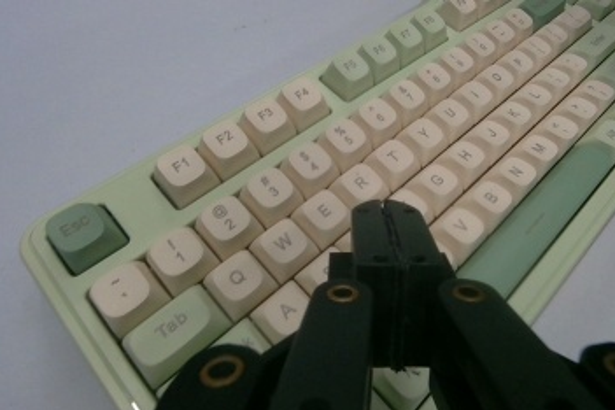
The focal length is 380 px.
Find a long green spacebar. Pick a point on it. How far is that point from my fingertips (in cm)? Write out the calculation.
Where the fingertips would meet: pixel (374, 235), depth ≈ 11.4 cm
Long green spacebar: pixel (498, 267), depth ≈ 13.3 cm
Ahead = object depth - fingertip depth = 13.3 - 11.4 = 1.9 cm
Right of the fingertips ≈ 4.5 cm
Down from the fingertips ≈ 1.2 cm
Total distance = √(ahead² + right² + down²) = √(1.9² + 4.5² + 1.2²) = 5.0 cm
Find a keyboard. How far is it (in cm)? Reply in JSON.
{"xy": [494, 114], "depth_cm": 17.4}
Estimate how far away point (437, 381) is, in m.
0.073
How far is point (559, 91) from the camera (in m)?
0.185
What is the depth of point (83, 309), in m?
0.117
